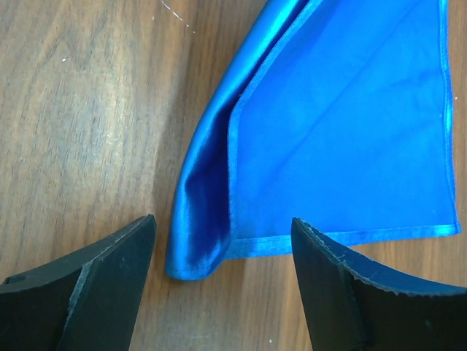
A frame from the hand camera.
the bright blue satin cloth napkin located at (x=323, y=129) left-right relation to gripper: Right.
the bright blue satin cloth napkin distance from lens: 201mm.
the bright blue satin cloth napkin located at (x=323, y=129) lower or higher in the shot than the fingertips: Higher.
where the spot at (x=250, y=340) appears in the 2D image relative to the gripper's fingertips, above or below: Below.
